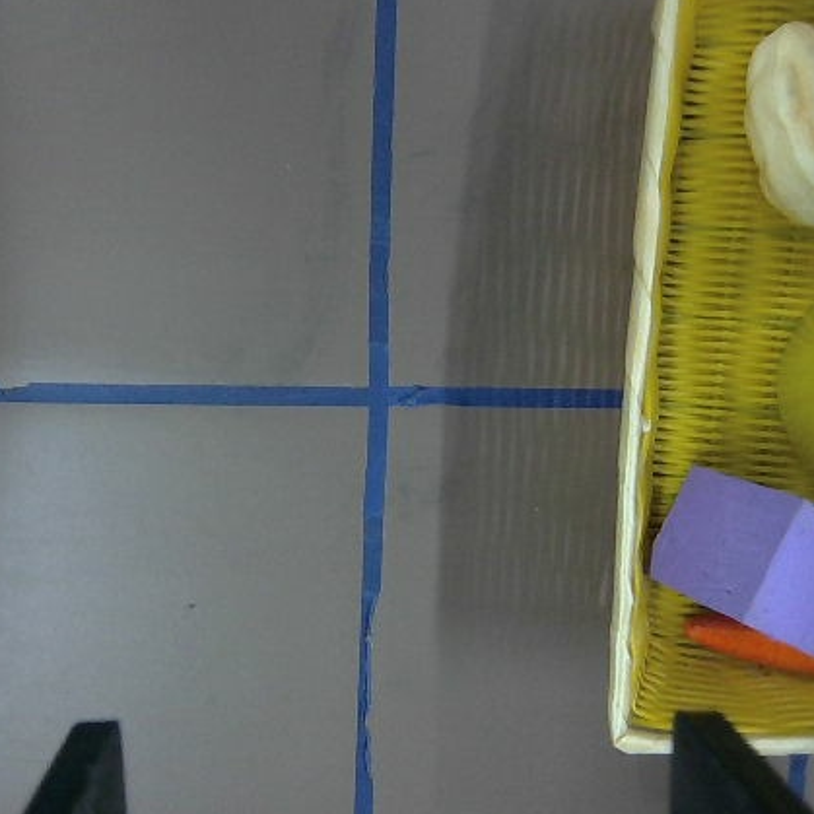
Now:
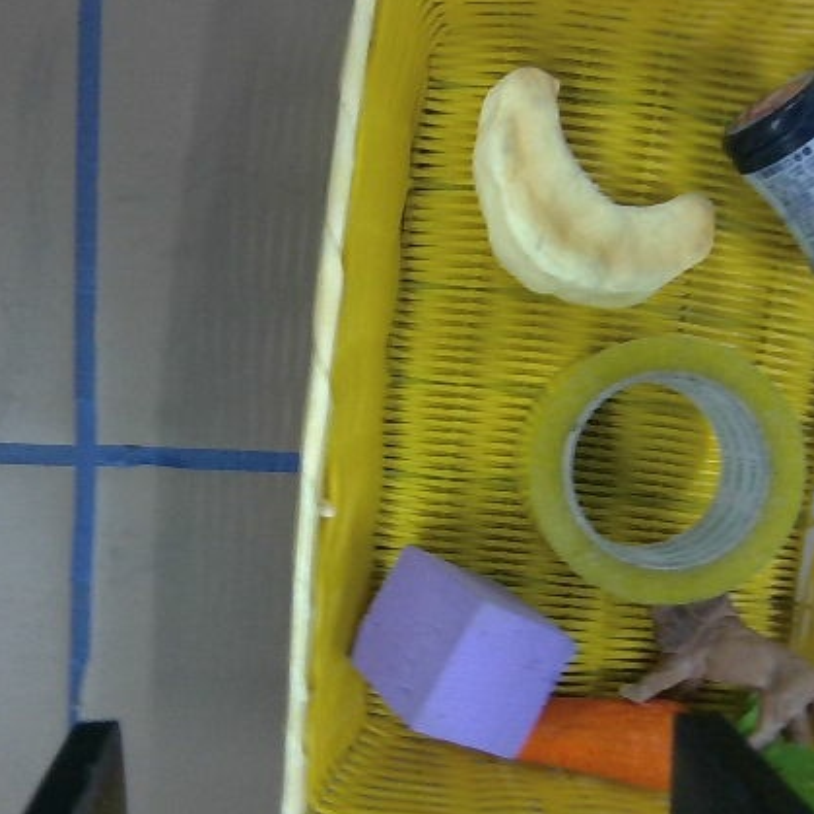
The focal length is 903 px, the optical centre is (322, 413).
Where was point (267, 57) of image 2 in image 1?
[546, 24]
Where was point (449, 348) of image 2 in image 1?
[716, 285]
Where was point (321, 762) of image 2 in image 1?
[637, 667]
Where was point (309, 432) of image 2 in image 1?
[636, 347]
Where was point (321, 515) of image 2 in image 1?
[641, 429]
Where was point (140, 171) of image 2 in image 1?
[432, 131]
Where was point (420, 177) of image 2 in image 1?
[688, 128]
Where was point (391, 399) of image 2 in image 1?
[664, 334]
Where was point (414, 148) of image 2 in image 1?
[683, 101]
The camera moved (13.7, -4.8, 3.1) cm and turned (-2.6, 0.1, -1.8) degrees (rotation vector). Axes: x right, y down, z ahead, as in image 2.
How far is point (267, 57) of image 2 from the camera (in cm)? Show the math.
Same point in image 1: (546, 24)
Lens distortion: small
Corrected for the turn = (546, 24) rotated by (2.6, -0.1, 1.8) degrees = (562, -18)
Disparity in x = 562 - 267 = 295 px
Pixels from centre = 562 - 322 = 240 px
Depth = (focal length · move right - pixels from centre · move ahead) / disparity = (903 · 13.7 - 240 · 3.1) / 295 = (12371.1 - 744) / 295 = 11627.1 / 295 = 39.4 cm
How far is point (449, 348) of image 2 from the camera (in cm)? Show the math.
Same point in image 1: (716, 285)
Lens distortion: small
Corrected for the turn = (716, 285) rotated by (2.6, -0.1, 1.8) degrees = (721, 256)
Disparity in x = 721 - 449 = 272 px
Pixels from centre = 721 - 322 = 399 px
Depth = (focal length · move right - pixels from centre · move ahead) / disparity = (903 · 13.7 - 399 · 3.1) / 272 = (12371.1 - 1236.9) / 272 = 11134.2 / 272 = 40.9 cm
